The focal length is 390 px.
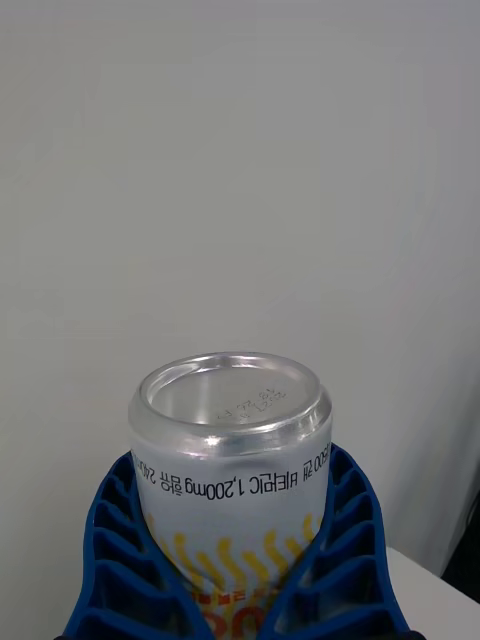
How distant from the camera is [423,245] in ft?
1.206

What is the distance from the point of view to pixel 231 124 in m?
0.209

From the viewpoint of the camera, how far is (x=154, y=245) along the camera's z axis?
0.197 metres

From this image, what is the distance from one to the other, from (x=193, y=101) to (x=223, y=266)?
0.283ft

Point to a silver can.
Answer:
(229, 439)

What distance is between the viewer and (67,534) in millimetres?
204

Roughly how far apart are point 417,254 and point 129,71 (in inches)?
11.58

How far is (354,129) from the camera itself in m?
0.272

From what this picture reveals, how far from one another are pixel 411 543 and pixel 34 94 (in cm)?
70.4

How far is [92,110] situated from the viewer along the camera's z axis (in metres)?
0.162

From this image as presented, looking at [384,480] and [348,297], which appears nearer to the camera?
[348,297]

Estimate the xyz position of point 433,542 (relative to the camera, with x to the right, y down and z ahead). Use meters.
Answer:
(0.331, 0.375, 0.661)

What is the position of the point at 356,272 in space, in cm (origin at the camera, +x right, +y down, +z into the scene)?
(9.5, -4.0, 31.5)

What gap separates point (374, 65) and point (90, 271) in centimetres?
23.6

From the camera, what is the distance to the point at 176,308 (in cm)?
21.6

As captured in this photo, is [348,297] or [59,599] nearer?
[59,599]

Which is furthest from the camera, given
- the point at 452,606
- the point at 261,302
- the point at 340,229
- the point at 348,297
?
the point at 452,606

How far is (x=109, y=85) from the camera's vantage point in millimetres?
164
